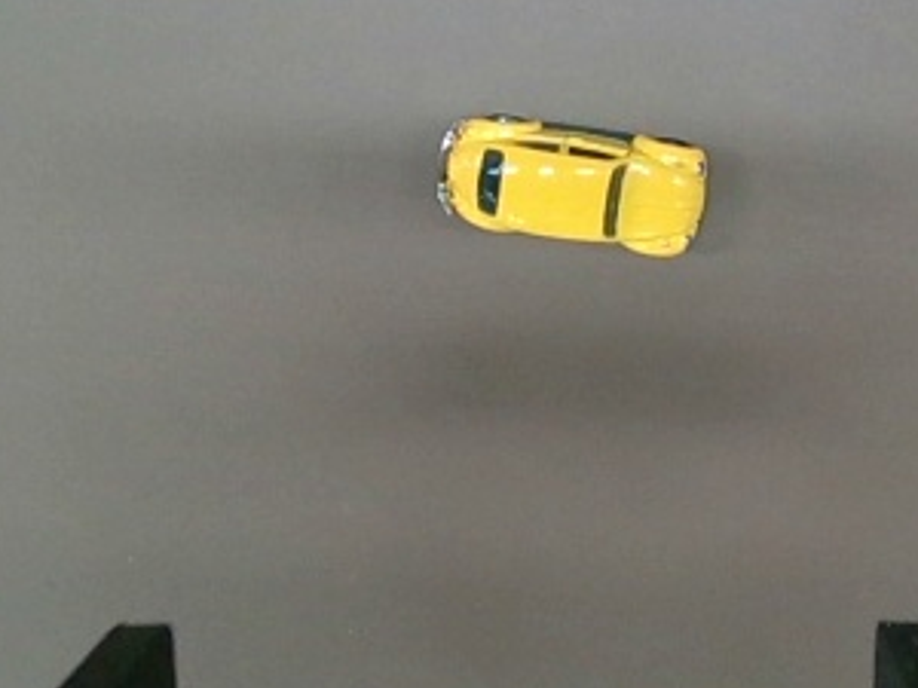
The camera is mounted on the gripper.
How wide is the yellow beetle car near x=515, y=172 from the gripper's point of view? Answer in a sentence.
The yellow beetle car near x=515, y=172 is approximately 4.3 cm in width.
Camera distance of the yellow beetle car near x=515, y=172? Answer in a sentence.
The distance from the camera to the yellow beetle car near x=515, y=172 is 46.4 cm.
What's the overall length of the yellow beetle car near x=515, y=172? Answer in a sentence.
The overall length of the yellow beetle car near x=515, y=172 works out to 10.6 cm.
